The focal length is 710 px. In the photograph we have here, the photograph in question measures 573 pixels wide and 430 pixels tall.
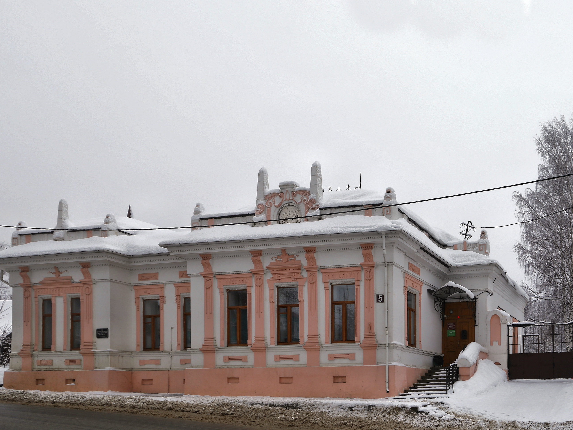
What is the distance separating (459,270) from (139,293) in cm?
1104

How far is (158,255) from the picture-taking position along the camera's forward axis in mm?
23710

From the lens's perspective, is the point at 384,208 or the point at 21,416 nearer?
the point at 21,416

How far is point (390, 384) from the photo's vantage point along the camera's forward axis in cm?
1921

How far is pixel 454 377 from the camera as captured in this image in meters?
19.9

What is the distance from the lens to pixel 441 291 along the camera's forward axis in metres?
23.0

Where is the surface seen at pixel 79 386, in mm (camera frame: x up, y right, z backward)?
(-5534, -6695, -22921)

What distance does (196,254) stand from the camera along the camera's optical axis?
72.4ft

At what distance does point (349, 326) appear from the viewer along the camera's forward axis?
20488mm

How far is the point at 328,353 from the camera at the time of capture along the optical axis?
20.2 metres

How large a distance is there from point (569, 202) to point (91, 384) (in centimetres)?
2009

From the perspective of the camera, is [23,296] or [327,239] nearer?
[327,239]

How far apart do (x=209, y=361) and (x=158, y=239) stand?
222 inches

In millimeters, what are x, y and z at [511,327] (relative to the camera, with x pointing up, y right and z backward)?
(-4131, 8261, -25874)

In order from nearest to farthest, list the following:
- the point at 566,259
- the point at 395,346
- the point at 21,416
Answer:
the point at 21,416 < the point at 395,346 < the point at 566,259

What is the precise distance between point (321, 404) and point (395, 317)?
13.1ft

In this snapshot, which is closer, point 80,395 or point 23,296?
point 80,395

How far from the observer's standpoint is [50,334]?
79.4ft

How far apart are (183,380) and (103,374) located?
100 inches

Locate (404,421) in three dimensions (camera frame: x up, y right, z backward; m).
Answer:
(-4.42, 2.53, -15.14)

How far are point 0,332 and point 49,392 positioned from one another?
17380mm

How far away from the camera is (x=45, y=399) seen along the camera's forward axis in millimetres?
19577

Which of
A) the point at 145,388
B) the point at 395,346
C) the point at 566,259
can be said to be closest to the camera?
the point at 395,346
